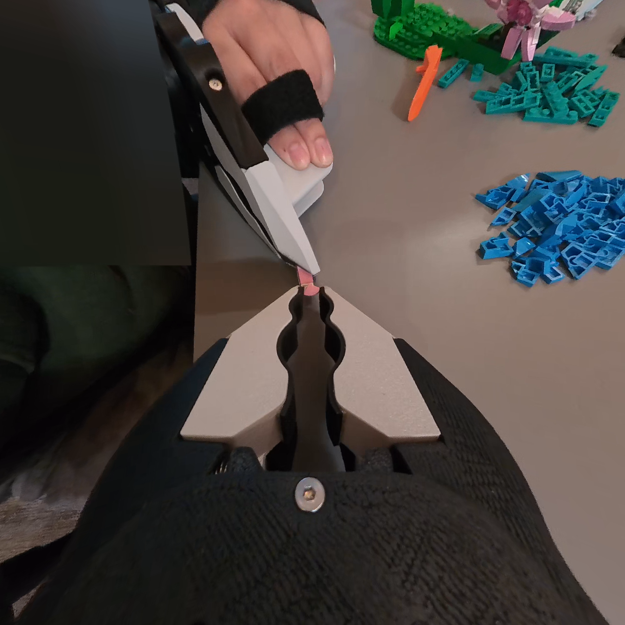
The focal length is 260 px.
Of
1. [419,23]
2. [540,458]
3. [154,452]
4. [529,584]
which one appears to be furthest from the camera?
[419,23]

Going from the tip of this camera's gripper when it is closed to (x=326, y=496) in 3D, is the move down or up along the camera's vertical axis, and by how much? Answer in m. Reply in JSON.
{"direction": "down", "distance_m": 0.049}

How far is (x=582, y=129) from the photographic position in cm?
18.3

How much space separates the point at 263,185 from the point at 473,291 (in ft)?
0.434

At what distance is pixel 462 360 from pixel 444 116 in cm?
19.3

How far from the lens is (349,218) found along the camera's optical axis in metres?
0.184

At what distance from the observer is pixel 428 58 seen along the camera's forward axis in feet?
0.686

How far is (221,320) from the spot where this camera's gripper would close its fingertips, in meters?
0.064

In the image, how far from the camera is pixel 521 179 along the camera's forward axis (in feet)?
0.554

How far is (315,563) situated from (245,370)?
0.051m

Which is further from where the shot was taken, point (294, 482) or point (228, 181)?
point (228, 181)

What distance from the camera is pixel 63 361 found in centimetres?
18.0

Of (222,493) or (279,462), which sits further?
(279,462)

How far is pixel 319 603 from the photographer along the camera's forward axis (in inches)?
1.51

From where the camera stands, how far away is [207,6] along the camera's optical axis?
0.444ft

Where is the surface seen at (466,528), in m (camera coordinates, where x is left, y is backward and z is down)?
(-0.027, -0.046, 0.038)

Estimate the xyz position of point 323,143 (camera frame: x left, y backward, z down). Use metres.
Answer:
(-0.006, -0.148, -0.096)

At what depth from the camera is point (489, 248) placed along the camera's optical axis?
6.32 inches

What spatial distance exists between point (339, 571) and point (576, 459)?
0.142 metres

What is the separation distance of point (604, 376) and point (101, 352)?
306mm

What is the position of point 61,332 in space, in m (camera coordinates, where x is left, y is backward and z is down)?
(0.166, -0.173, 0.013)

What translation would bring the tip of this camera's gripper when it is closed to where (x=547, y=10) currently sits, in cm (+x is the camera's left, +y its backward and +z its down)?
(-14.3, -0.6, -17.0)

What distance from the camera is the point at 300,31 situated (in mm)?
144

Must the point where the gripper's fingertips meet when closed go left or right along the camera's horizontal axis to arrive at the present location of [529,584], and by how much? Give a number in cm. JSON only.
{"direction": "right", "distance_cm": 3.3}

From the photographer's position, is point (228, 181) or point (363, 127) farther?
point (363, 127)

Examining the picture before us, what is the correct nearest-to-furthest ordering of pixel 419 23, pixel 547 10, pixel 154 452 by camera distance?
pixel 154 452 → pixel 547 10 → pixel 419 23

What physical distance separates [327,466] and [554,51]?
1.112 ft
